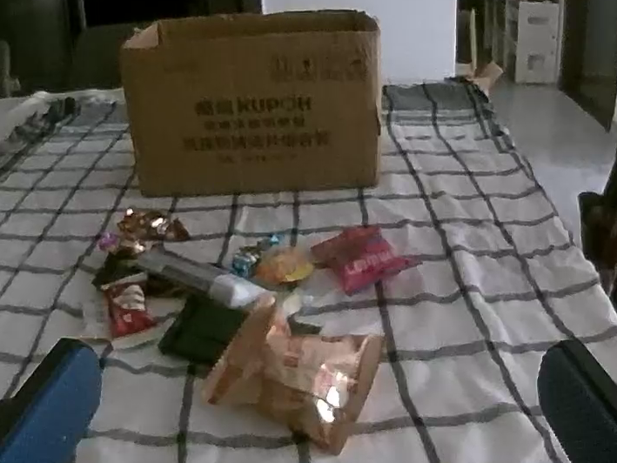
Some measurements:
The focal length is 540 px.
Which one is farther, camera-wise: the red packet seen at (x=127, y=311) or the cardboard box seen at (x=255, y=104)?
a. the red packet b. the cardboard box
b

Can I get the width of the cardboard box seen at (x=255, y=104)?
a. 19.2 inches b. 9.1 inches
b

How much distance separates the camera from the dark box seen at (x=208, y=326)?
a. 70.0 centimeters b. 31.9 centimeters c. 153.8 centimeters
b

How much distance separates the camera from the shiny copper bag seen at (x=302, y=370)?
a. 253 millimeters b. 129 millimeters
a

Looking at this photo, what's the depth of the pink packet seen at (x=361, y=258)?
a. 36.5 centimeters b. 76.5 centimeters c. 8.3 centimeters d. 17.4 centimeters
a

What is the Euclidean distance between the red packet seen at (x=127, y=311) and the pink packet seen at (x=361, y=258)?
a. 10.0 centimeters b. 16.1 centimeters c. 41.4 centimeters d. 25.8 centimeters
b

